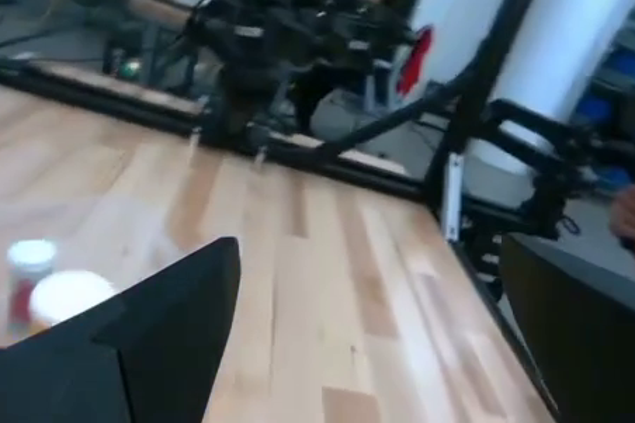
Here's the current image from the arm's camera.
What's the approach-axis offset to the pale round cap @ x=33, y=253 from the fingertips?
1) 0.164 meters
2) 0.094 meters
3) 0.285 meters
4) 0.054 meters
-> 1)
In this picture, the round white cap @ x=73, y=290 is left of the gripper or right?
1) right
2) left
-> 2)
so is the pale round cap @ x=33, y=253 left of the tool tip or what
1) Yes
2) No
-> 1)
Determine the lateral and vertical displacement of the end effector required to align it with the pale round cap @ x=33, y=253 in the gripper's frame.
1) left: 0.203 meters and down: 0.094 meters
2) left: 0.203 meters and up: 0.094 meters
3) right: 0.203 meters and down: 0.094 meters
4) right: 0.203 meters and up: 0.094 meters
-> 1)
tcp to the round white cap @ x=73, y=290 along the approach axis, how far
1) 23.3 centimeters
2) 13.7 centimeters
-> 2)
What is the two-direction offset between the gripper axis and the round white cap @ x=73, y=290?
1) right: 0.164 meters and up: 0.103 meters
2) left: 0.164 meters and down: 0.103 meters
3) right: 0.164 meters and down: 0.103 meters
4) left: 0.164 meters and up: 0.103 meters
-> 2)
